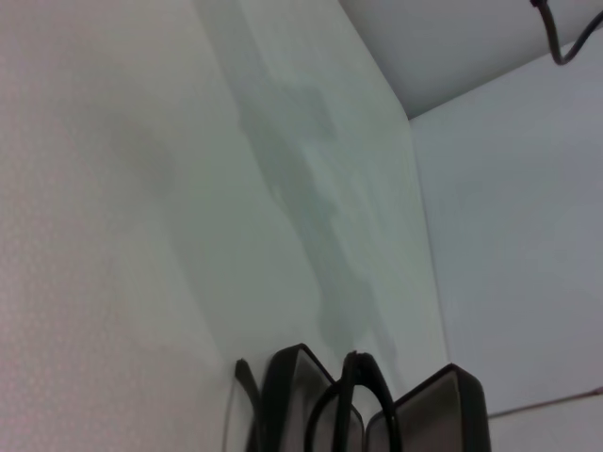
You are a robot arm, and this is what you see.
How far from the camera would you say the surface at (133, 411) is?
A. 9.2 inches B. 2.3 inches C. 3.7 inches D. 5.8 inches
D.
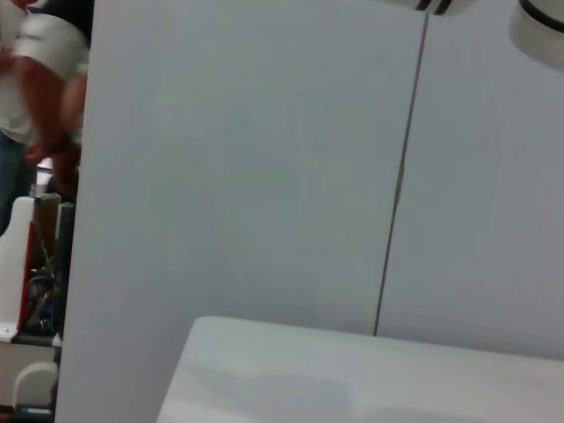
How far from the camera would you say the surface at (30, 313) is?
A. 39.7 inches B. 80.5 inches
B.
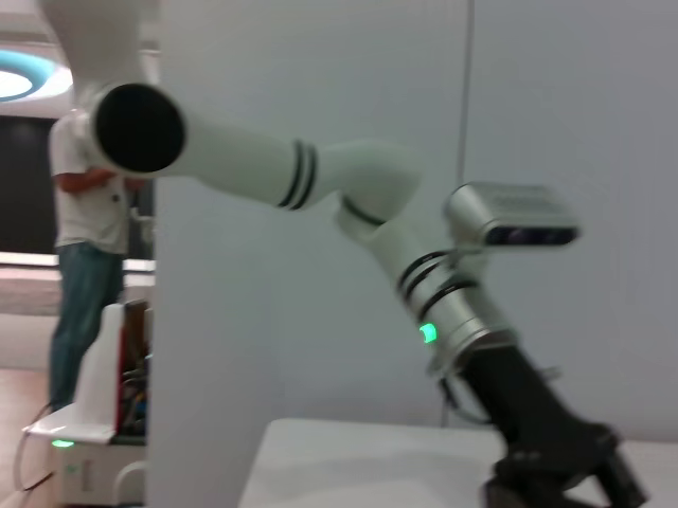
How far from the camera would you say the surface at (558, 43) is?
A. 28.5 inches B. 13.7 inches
A.
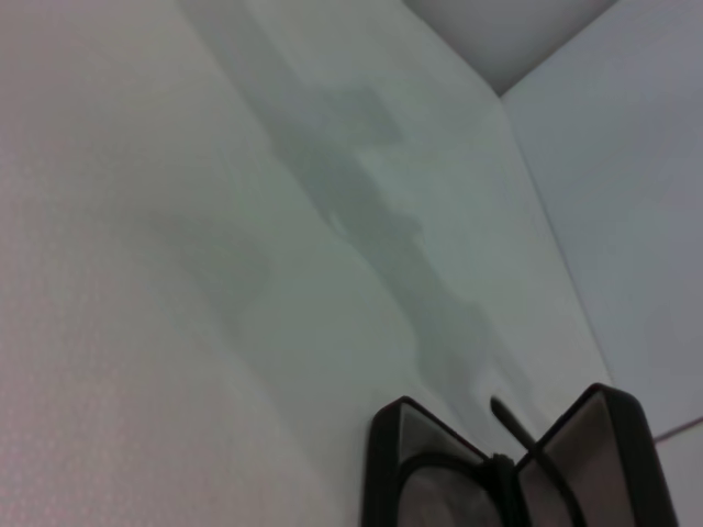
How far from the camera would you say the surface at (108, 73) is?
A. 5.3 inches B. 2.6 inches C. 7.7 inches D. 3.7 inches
C.
